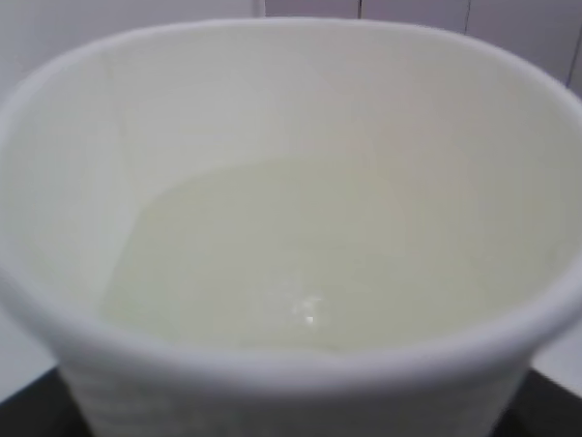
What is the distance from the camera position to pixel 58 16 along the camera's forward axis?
25.39 inches

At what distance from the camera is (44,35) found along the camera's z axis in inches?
24.96

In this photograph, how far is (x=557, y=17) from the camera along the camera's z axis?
6.972 feet

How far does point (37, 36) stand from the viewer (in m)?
0.627

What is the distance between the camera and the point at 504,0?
205.8cm

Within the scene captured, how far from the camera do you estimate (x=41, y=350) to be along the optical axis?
318 millimetres

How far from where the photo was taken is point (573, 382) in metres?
0.294

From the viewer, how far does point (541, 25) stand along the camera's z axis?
2134mm

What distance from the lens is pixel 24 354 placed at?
0.316 m
